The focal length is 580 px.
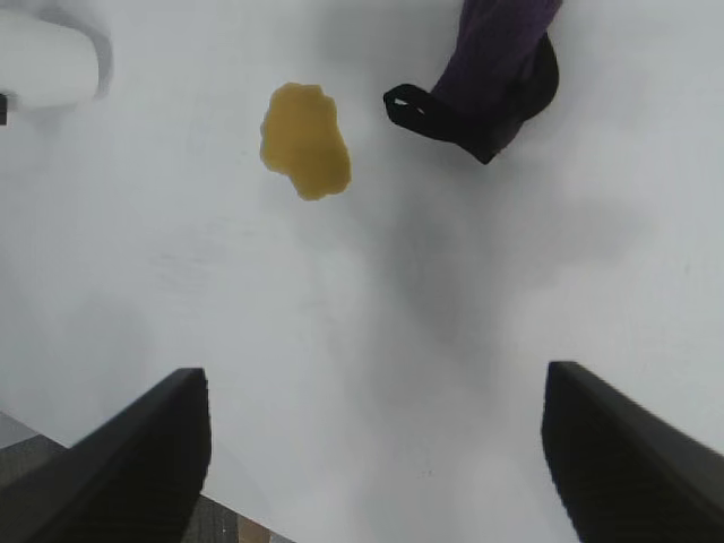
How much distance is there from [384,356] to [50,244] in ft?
1.09

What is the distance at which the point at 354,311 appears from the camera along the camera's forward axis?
13.53 inches

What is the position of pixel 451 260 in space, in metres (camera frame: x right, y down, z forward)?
(0.046, 0.001, 0.309)

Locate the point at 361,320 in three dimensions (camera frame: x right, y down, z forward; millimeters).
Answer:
(-3, 37, 342)

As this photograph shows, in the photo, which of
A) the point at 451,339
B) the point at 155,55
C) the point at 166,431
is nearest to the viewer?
the point at 166,431

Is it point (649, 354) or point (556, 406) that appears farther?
point (649, 354)

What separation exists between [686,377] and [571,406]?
184 mm

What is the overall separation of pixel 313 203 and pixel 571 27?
0.17 meters

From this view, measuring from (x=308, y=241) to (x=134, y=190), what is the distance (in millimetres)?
164

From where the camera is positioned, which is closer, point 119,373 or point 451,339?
point 451,339

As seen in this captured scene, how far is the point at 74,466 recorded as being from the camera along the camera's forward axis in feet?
0.27

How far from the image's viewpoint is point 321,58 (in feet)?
1.10

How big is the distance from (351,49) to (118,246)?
24.8 cm

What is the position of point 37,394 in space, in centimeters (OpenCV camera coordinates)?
(-30.1, 12.4, 53.7)

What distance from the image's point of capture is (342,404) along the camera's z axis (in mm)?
353

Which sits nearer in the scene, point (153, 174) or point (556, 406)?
point (556, 406)

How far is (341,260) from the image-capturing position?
34.6cm

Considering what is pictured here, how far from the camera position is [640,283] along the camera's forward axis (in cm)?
26.3

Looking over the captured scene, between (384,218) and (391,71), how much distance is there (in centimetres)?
8.0

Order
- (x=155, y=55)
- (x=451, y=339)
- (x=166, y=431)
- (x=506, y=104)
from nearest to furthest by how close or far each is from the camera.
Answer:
(x=166, y=431) < (x=506, y=104) < (x=451, y=339) < (x=155, y=55)

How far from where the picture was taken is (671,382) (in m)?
0.26

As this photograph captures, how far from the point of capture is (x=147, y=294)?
0.44 meters

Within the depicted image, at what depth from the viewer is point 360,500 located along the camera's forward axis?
1.157ft
